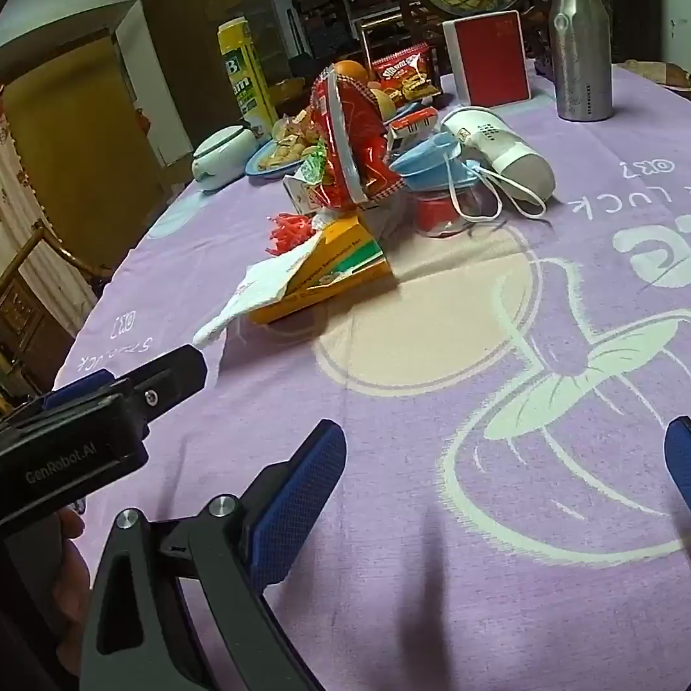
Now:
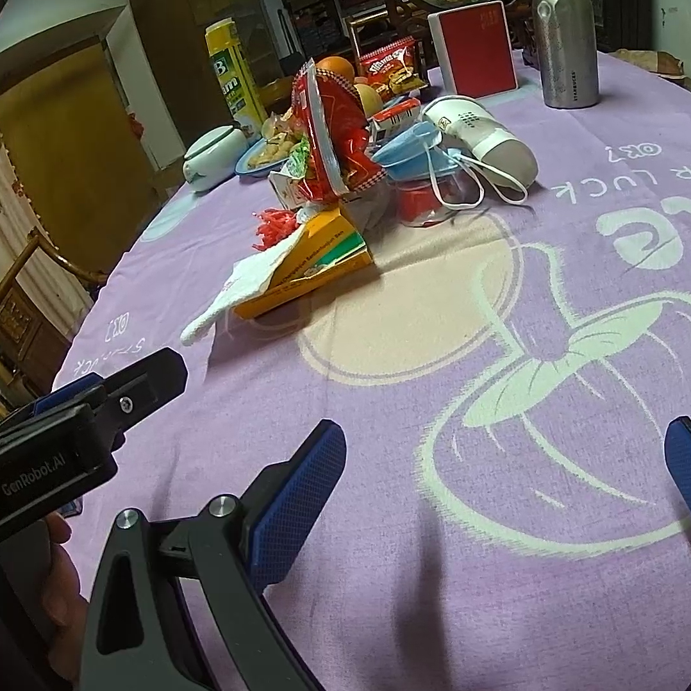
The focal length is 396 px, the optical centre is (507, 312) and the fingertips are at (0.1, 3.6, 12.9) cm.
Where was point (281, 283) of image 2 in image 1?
[297, 289]
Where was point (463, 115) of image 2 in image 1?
[482, 126]
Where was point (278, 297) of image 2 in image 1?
[294, 303]
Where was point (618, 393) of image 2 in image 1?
[636, 409]
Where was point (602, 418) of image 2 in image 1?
[621, 433]
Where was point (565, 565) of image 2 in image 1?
[587, 574]
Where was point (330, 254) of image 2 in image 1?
[347, 262]
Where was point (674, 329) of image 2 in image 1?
[689, 347]
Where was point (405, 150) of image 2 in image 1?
[424, 160]
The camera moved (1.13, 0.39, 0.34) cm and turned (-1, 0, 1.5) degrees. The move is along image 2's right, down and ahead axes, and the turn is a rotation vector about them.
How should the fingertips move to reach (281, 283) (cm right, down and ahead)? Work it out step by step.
Same point in image 1: (297, 289)
Lens distortion: too large to triangulate
Depth ≈ 24.4 cm
Right of the camera ≈ -15.8 cm
Down from the camera ≈ -2.0 cm
Offset = (right, down, depth) - fingertips = (-15.8, -2.0, 24.4) - (0.1, 3.6, 12.9) = (-15.9, -5.6, 11.5) cm
If I closed now, would that point be between the fingertips? no
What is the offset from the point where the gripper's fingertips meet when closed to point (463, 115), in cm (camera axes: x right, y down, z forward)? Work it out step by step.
Same point in image 1: (482, 126)
Lens distortion: too large to triangulate
Depth ≈ 27.4 cm
Right of the camera ≈ -3.4 cm
Down from the camera ≈ -15.0 cm
Offset = (right, down, depth) - fingertips = (-3.4, -15.0, 27.4) - (0.1, 3.6, 12.9) = (-3.5, -18.6, 14.5) cm
If I closed now, would that point be between the fingertips? no
